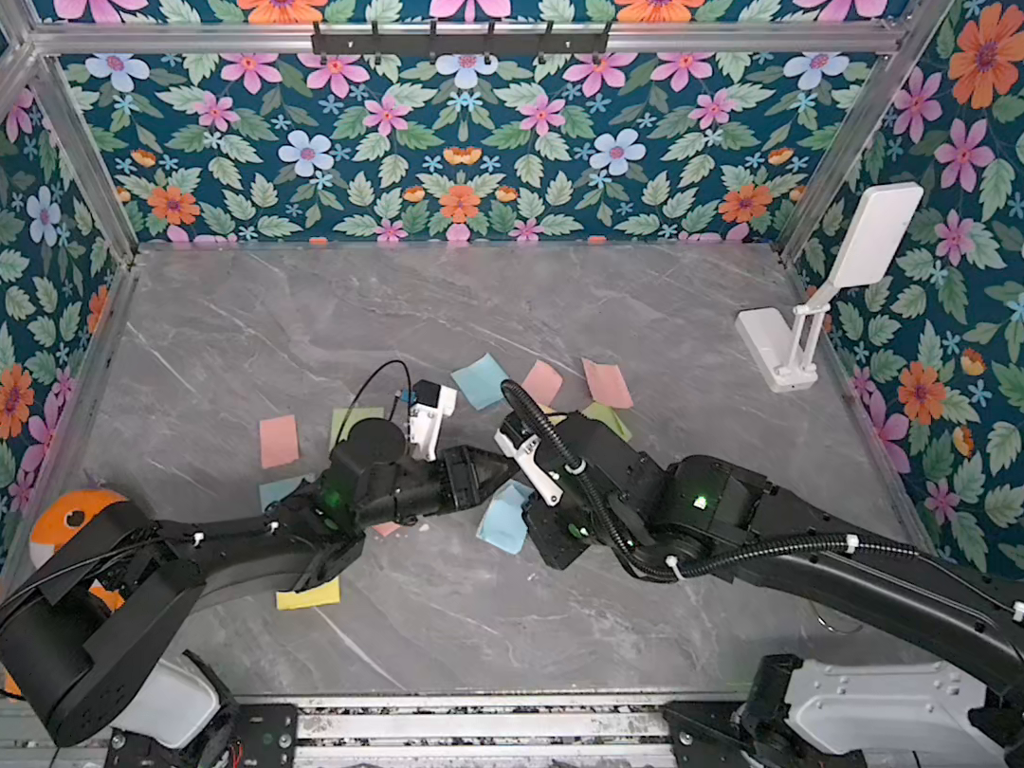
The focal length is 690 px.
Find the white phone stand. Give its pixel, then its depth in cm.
(778, 345), 106.2 cm
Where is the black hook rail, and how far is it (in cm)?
(375, 45), 93.5 cm
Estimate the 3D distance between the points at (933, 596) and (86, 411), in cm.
103.6
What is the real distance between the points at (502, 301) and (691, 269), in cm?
33.9
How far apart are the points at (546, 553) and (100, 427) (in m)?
0.69
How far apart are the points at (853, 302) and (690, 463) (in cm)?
74.4
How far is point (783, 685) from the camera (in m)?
0.65
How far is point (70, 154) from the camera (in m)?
1.08
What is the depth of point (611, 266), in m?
1.21
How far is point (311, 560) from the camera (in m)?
0.62
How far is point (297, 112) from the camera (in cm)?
106.2
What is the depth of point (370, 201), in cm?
119.6
